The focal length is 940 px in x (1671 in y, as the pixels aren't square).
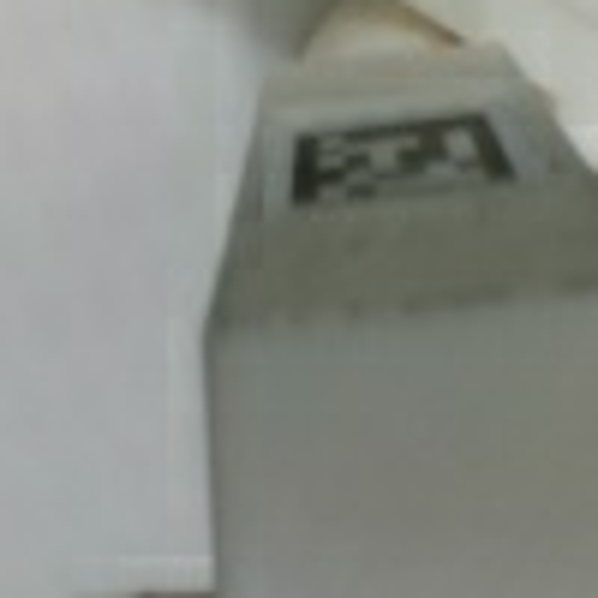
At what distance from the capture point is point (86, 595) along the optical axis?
172mm

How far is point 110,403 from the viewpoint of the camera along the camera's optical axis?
0.165m

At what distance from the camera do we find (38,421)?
6.58 inches

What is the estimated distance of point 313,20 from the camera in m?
0.150

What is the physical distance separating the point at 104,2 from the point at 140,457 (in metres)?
0.044

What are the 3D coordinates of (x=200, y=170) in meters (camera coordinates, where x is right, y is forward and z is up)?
(-0.016, 0.156, 0.012)

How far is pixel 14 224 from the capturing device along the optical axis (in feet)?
0.528

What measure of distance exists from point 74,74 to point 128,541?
1.85 inches

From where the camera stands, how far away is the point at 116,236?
0.160 metres

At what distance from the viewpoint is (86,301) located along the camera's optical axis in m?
0.162

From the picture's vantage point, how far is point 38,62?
0.155 meters

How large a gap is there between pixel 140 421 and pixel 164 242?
0.019 meters

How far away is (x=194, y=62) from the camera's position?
15.3 cm

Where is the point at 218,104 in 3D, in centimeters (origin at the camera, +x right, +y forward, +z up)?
(-1.3, 15.4, 1.8)

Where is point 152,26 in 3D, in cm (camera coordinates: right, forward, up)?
(-2.4, 15.3, 2.5)
